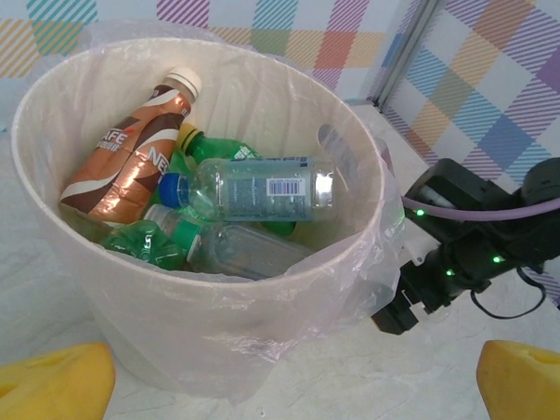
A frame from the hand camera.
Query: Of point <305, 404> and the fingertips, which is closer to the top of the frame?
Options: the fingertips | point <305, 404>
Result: the fingertips
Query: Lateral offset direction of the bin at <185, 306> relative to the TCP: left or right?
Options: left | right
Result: left
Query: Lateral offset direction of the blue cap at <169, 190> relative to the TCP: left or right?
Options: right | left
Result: left
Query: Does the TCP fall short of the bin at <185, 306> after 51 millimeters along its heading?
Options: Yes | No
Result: Yes
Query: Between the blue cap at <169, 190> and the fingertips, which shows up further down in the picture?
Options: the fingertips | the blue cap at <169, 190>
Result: the fingertips
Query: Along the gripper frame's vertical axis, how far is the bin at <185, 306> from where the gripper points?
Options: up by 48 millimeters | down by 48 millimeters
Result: down by 48 millimeters
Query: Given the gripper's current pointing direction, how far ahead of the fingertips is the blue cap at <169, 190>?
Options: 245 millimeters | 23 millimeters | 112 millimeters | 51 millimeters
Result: 245 millimeters
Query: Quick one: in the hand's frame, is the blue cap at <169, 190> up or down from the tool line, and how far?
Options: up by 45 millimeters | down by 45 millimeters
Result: down by 45 millimeters
